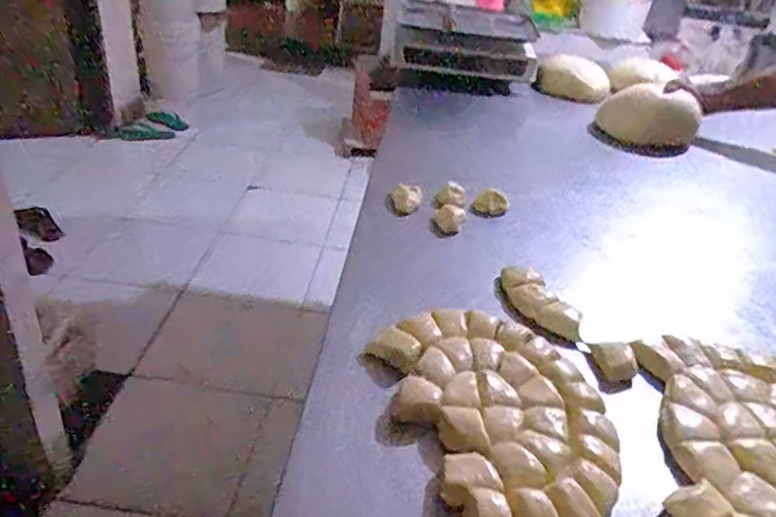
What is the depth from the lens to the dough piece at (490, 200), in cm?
94.3
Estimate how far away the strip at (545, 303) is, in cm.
75.3
